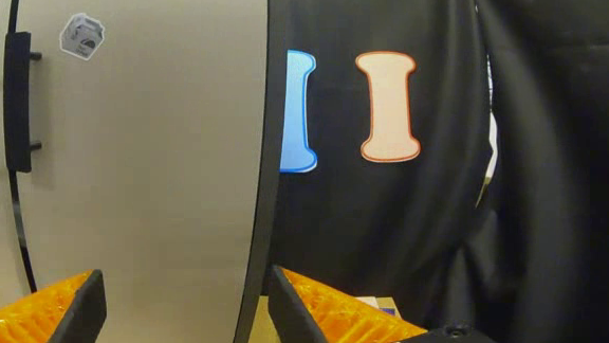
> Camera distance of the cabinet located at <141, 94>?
Approximately 9.9 in.
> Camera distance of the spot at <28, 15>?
Approximately 8.2 in.
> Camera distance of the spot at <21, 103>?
Approximately 8.4 in.
